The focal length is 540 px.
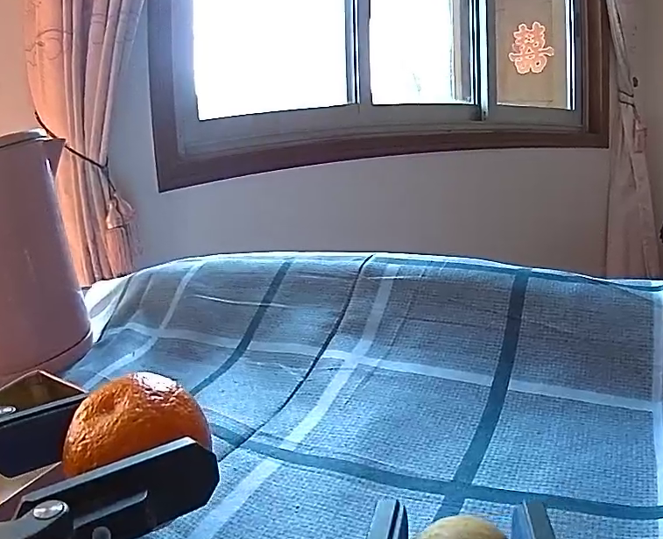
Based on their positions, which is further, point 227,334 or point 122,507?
point 227,334

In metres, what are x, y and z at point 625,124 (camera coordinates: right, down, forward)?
(1.225, -0.692, 2.041)

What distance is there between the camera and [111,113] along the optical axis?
1.05m

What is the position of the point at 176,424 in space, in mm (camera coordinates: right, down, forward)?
(-44, 40, 138)

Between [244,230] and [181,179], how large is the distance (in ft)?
0.71

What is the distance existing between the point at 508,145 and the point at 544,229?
399 mm

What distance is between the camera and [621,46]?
1.93 m

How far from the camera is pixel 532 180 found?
6.267 feet

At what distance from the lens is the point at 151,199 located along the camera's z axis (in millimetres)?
1225

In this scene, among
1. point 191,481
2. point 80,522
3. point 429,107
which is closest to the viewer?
point 80,522

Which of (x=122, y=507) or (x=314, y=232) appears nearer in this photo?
(x=122, y=507)

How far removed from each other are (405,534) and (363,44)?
159.1 cm

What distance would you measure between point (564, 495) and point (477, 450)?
60mm

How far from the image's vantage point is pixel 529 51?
6.481ft

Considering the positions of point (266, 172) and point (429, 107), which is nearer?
point (266, 172)

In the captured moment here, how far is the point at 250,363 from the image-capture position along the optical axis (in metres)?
0.41

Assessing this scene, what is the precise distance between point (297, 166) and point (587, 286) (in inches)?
44.39

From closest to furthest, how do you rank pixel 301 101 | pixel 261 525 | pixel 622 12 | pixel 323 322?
pixel 261 525 → pixel 323 322 → pixel 301 101 → pixel 622 12

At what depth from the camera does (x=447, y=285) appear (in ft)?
1.33

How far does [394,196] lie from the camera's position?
62.83 inches

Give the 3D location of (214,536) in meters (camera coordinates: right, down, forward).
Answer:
(-0.061, 0.122, 0.231)

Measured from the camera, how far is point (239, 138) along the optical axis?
4.511 feet

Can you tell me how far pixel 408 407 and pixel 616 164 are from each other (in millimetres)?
2217
